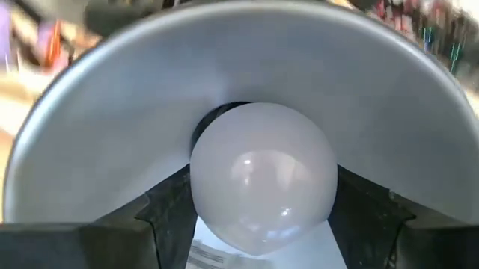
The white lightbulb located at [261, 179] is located 3.5 centimeters from the end effector's fingertips.
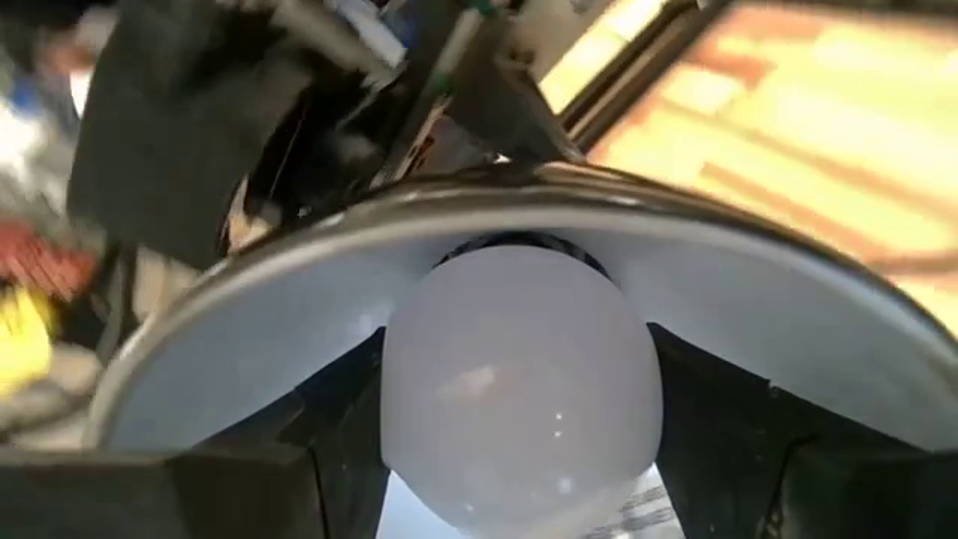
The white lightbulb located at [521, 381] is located 3.5 centimeters from the end effector's fingertips.
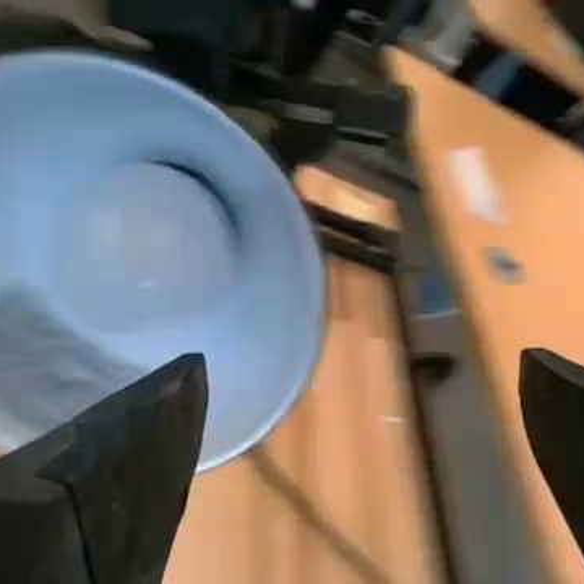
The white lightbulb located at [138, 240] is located 10.3 centimeters from the end effector's fingertips.
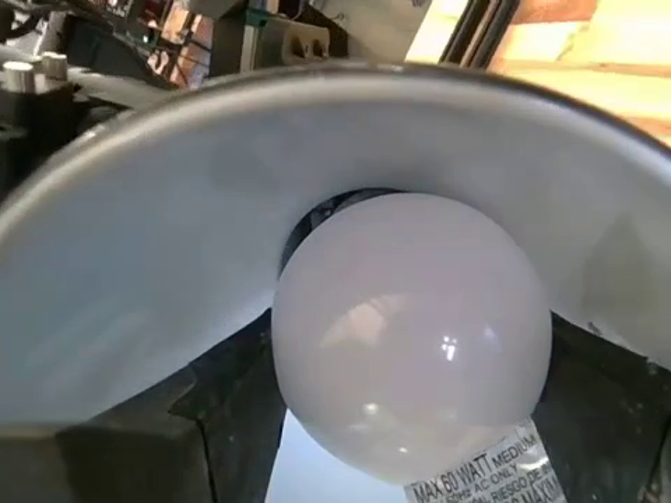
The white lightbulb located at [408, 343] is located 3.6 centimeters from the end effector's fingertips.
